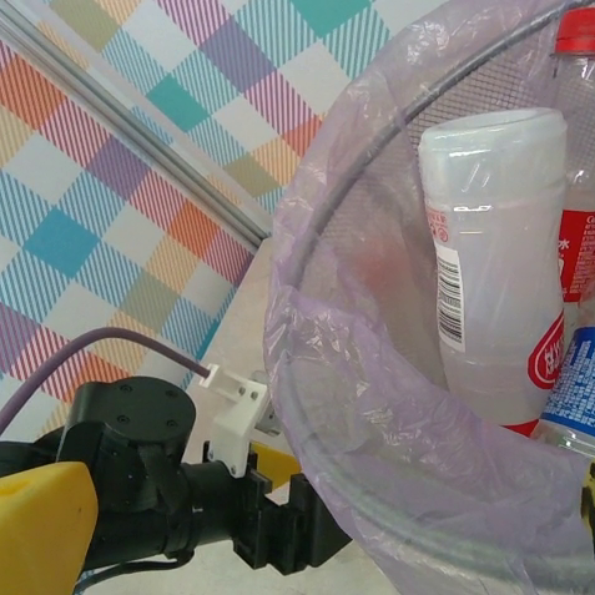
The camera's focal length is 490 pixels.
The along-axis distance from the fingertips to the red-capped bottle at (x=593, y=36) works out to 17.6 centimetres.
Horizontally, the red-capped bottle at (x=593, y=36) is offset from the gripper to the right.
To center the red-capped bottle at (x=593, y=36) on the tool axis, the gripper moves 11.4 centimetres right and 8.3 centimetres up.
